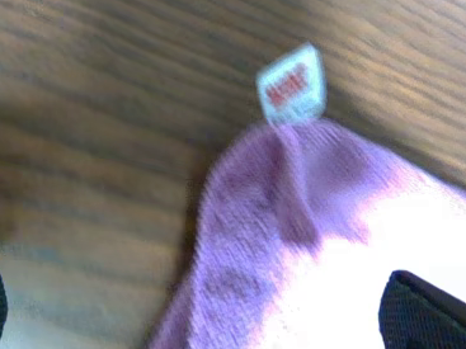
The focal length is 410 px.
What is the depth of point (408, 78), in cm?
17.5
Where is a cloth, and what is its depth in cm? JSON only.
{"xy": [325, 215], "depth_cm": 14.9}
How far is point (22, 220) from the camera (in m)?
0.11
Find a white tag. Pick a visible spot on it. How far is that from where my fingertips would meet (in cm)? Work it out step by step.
Where the fingertips would meet: pixel (184, 289), depth ≈ 9.5 cm
White tag: pixel (291, 85), depth ≈ 14.9 cm
Ahead = object depth - fingertip depth = 14.9 - 9.5 = 5.4 cm
Right of the fingertips ≈ 3.8 cm
Down from the fingertips ≈ -5.5 cm
Straight-line distance = √(ahead² + right² + down²) = √(5.4² + 3.8² + (-5.5)²) = 8.6 cm
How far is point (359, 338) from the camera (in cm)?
16.5
